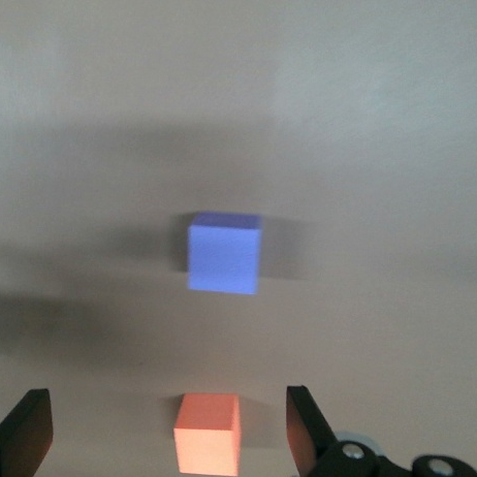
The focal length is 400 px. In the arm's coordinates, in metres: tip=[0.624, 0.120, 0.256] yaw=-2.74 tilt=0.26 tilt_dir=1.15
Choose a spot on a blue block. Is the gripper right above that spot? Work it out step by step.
Blue block: at (224, 240)
Going straight down, the gripper lands at: (223, 254)
Offset right in the picture ≈ 0.001 m
Offset up in the picture ≈ 0.014 m
Picture right, in the arm's axes = (cos(yaw), sin(yaw)) = (cos(-2.74), sin(-2.74)) = (-0.920, -0.391)
Picture up, in the arm's axes = (-sin(yaw), cos(yaw)) = (0.391, -0.920)
Move = offset right × picture right + offset up × picture up = 0.001 × (-0.920, -0.391) + 0.014 × (0.391, -0.920) = (0.005, -0.013) m
New position = tip + move = (0.624, 0.120) + (0.005, -0.013) = (0.629, 0.107) m
Distance to move = √(0.005² + (-0.013)²) = 0.014 m
Lined up (within 0.02 m)? 0.014 < 0.02, so yes
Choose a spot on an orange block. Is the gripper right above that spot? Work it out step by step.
Orange block: at (208, 427)
Going straight down, the gripper lands at: (223, 254)
Offset right in the picture ≈ -0.016 m
Offset up in the picture ≈ -0.194 m
Picture right, in the arm's axes = (cos(yaw), sin(yaw)) = (cos(-2.74), sin(-2.74)) = (-0.920, -0.391)
Picture up, in the arm's axes = (-sin(yaw), cos(yaw)) = (0.391, -0.920)
Move = offset right × picture right + offset up × picture up = -0.016 × (-0.920, -0.391) + (-0.194) × (0.391, -0.920) = (-0.061, 0.185) m
New position = tip + move = (0.624, 0.120) + (-0.061, 0.185) = (0.563, 0.305) m
Distance to move = √((-0.061)² + 0.185²) = 0.195 m
Lined up (within 0.02 m)? 0.195 ≥ 0.02, so no
